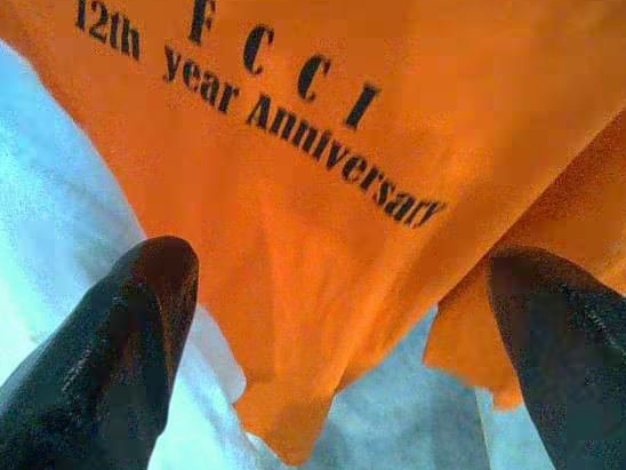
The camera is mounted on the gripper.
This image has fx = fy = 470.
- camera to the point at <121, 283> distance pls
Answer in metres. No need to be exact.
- 0.08 metres.
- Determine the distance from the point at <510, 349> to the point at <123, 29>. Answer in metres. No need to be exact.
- 0.24 metres.
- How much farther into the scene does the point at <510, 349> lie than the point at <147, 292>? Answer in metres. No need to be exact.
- 0.02 metres.
